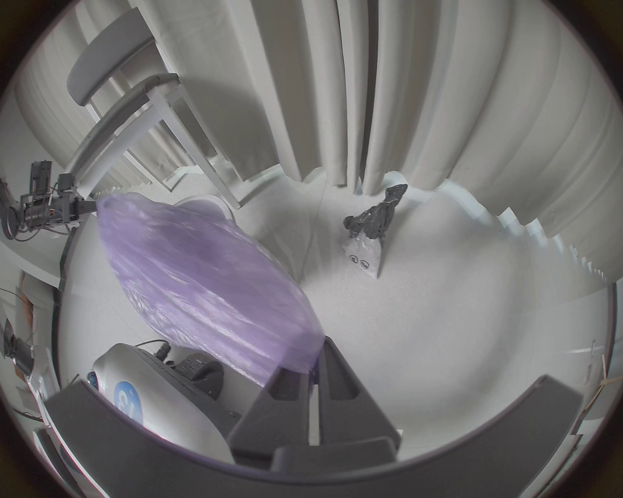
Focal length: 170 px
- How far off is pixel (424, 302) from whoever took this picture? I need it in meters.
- Its depth is about 0.347 m.
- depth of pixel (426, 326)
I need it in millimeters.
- Somewhere near 325 mm.
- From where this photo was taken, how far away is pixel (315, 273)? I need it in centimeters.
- Approximately 41.5 cm.
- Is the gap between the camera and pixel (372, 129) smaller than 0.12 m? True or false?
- False.
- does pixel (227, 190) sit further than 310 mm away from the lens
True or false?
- True.
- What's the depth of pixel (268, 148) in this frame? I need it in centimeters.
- 49.8 cm, roughly.
